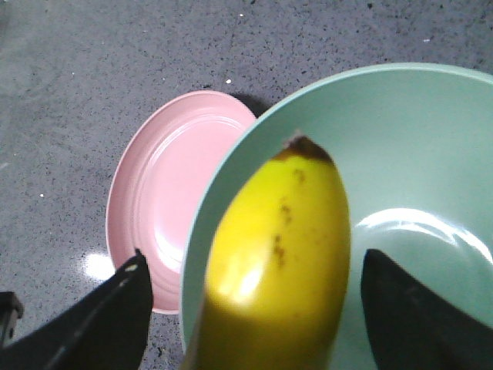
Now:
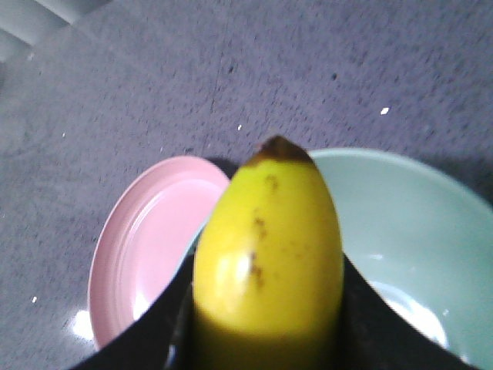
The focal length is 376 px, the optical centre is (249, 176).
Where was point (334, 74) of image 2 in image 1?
[369, 4]
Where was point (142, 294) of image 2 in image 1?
[160, 227]
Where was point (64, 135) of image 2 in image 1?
[73, 74]
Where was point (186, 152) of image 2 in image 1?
[203, 88]
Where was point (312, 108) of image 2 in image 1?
[343, 39]
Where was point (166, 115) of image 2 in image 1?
[182, 50]
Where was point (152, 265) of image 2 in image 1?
[170, 200]
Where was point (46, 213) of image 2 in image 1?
[58, 152]
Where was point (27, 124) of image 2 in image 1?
[34, 63]
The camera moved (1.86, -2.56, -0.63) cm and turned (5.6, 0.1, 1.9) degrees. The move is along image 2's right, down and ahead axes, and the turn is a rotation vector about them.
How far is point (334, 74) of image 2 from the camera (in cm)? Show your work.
In image 1: (369, 4)
Lens distortion: small
With the camera's turn undone = (369, 4) rotated by (-5.6, -0.1, -1.9) degrees = (359, 43)
Shift in y = 43 - 74 = -31 px
Pixels from centre = 43 - 176 = -133 px
Depth = (focal length * move down - pixels from centre * move ahead) / shift = (376 * (-2.56) - (-133) * (-0.63)) / (-31) = (-962.56 - 83.79) / (-31) = -1046.35 / (-31) = 33.8 cm
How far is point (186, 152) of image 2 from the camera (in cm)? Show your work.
In image 1: (203, 88)
Lens distortion: small
With the camera's turn undone = (203, 88) rotated by (-5.6, -0.1, -1.9) degrees = (201, 128)
Shift in y = 128 - 152 = -24 px
Pixels from centre = 128 - 176 = -48 px
Depth = (focal length * move down - pixels from centre * move ahead) / shift = (376 * (-2.56) - (-48) * (-0.63)) / (-24) = (-962.56 - 30.24) / (-24) = -992.8 / (-24) = 41.4 cm
